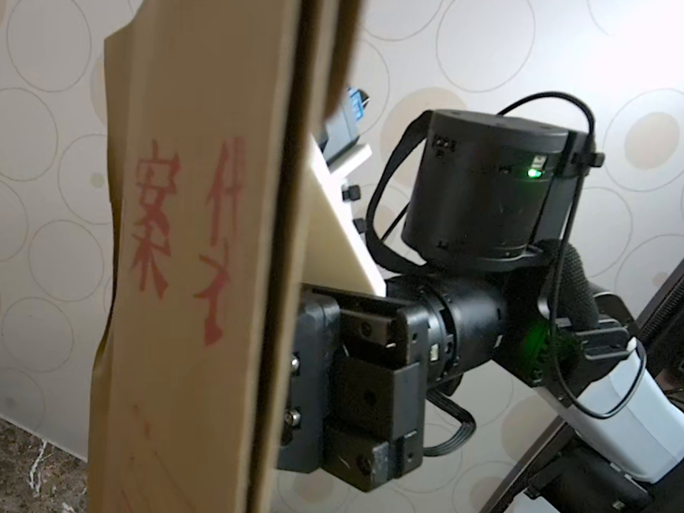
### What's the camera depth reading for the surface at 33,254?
64.5 centimetres

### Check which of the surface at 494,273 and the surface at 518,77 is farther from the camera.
The surface at 518,77

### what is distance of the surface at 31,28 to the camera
60.6 centimetres

